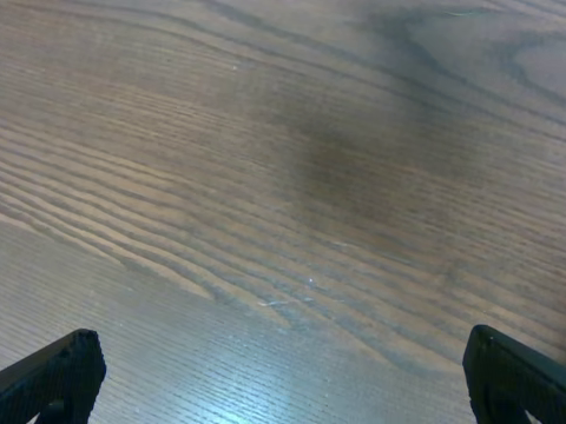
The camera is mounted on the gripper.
Query: Could you estimate how far the spot at pixel 308,331 is from the camera in cm?
Result: 27.2 centimetres
Query: Find the distance between the bench at pixel 271,177 and the camera. Measure in cm.
Result: 29.7 centimetres
Query: the depth at the spot at pixel 538,148 in cm?
Result: 28.4 centimetres
Query: Between the spot at pixel 274,127 and the spot at pixel 486,306, what's closest to the camera?
Result: the spot at pixel 486,306
Query: Please report the distance between the lens and the spot at pixel 132,406. Measure in cm.
Result: 27.1 centimetres
Query: The spot at pixel 221,360 is how far from the camera in cm?
Result: 27.3 centimetres
Query: How far is the spot at pixel 538,148 from the bench at pixel 271,177 in cm?
Result: 19.8 centimetres
